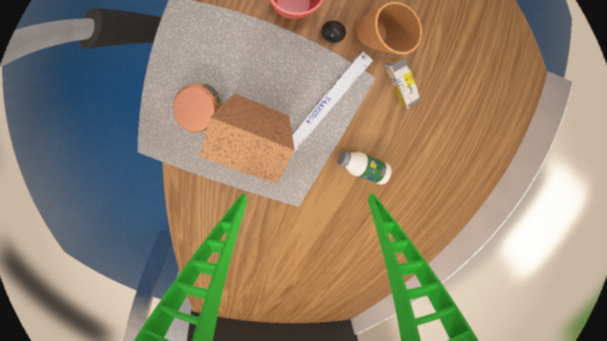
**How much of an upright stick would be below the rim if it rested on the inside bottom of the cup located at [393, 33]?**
about 9.1cm

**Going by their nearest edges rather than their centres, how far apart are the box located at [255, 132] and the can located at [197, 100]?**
about 1.2cm

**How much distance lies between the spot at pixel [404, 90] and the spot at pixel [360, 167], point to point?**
about 17.1cm

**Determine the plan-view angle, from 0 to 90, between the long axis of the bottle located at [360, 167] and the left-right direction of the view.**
about 24 deg

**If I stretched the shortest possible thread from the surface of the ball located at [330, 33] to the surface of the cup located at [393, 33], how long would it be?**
about 2.2cm

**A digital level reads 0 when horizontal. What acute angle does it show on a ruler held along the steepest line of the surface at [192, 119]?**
about 0 deg

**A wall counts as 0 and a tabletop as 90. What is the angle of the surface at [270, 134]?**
about 0 deg

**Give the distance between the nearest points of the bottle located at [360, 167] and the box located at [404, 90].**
about 12.3cm

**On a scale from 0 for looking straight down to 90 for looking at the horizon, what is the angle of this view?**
about 34 deg

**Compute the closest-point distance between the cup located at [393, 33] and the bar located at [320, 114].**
about 1.2cm

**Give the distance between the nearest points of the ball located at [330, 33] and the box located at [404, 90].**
about 9.4cm

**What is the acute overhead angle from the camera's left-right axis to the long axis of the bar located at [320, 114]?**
about 52 deg

